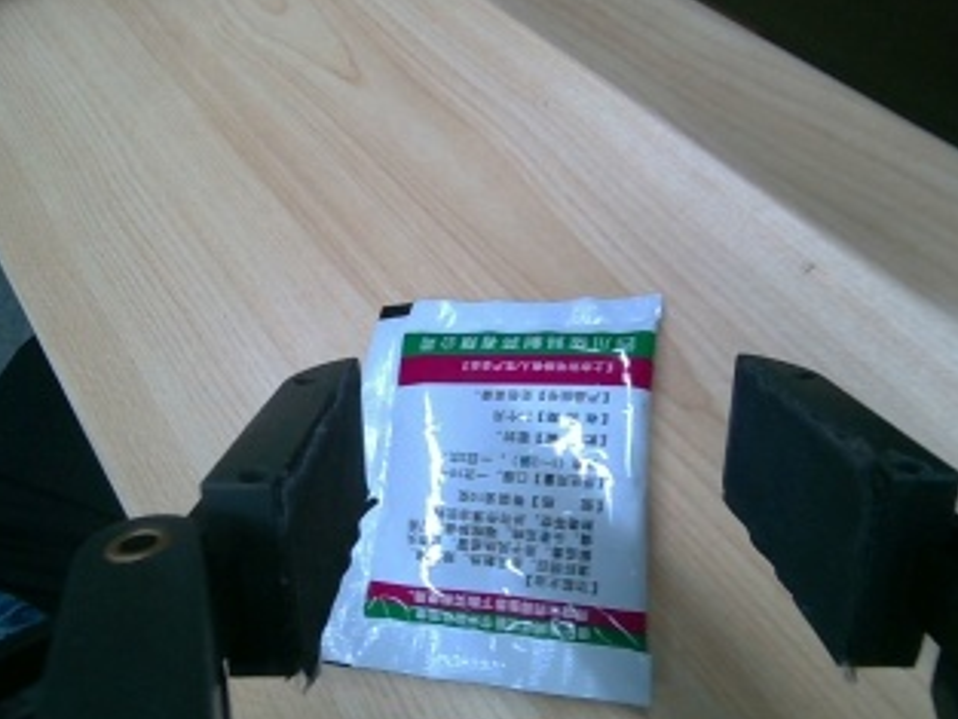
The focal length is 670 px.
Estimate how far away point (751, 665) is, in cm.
12.2
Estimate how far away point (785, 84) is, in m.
0.162
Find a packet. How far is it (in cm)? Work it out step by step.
Pixel: (494, 579)
Edges: (487, 683), (496, 303)
Size in the image = √((496 - 487)² + (683 - 303)²) = 380 px
Physical size ≈ 8.2 cm
Depth = focal length · physical size / size in the image = 670 · 8.2 / 380 = 14.5 cm
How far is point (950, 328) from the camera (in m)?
0.132
